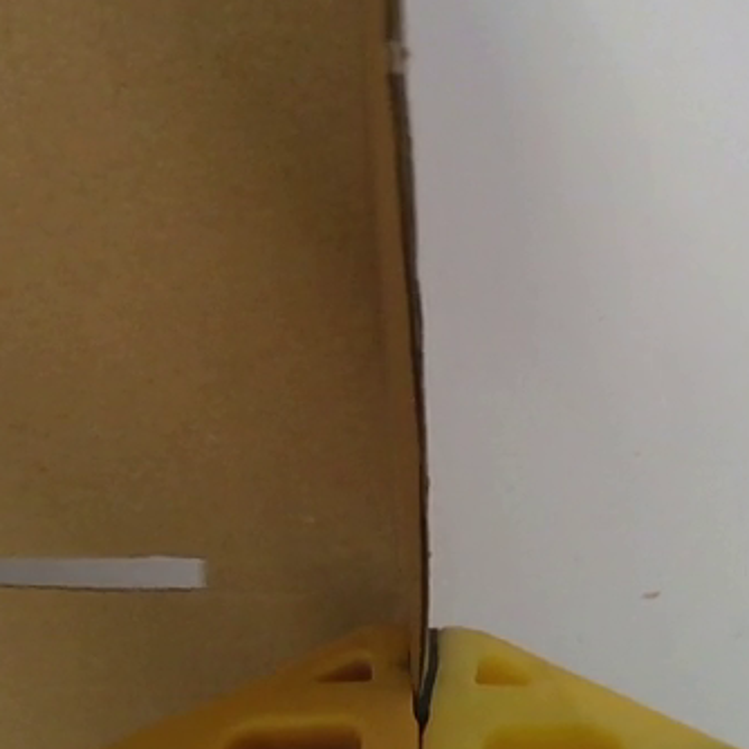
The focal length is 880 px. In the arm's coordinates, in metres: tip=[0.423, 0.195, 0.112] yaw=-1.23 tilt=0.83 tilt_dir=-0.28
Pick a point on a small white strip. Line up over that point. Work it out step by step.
Small white strip: pixel (88, 575)
Going straight down, the gripper lands at: (177, 613)
Gap right in the image ≈ -0.022 m
Gap up in the image ≈ 0.009 m
Image right, in the arm's axes = (cos(yaw), sin(yaw)) = (cos(-1.23), sin(-1.23)) = (0.334, -0.942)
Image up, in the arm's axes = (-sin(yaw), cos(yaw)) = (0.942, 0.334)
Move = gap right × image right + gap up × image up = -0.022 × (0.334, -0.942) + 0.009 × (0.942, 0.334) = (0.001, 0.024) m
New position = tip + move = (0.423, 0.195) + (0.001, 0.024) = (0.424, 0.219) m
Distance to move = √(0.001² + 0.024²) = 0.024 m
Lined up before the move (within 0.02 m)? 0.024 ≥ 0.02, so no
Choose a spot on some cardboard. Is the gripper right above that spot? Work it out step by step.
Cardboard: pixel (19, 229)
Going straight down, the gripper lands at: (177, 613)
Gap right in the image ≈ -0.038 m
Gap up in the image ≈ 0.059 m
Image right, in the arm's axes = (cos(yaw), sin(yaw)) = (cos(-1.23), sin(-1.23)) = (0.334, -0.942)
Image up, in the arm's axes = (-sin(yaw), cos(yaw)) = (0.942, 0.334)
Move = gap right × image right + gap up × image up = -0.038 × (0.334, -0.942) + 0.059 × (0.942, 0.334) = (0.043, 0.056) m
New position = tip + move = (0.423, 0.195) + (0.043, 0.056) = (0.466, 0.251) m
Distance to move = √(0.043² + 0.056²) = 0.071 m
Lined up (within 0.02 m)? 0.071 ≥ 0.02, so no
